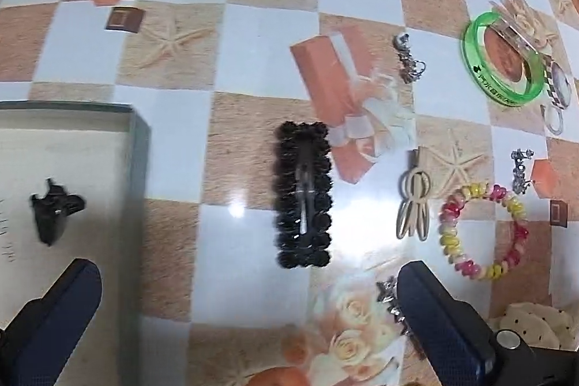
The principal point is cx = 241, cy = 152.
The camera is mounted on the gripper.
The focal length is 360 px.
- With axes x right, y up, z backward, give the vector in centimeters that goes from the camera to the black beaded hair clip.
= (3.0, -0.3, -19.3)
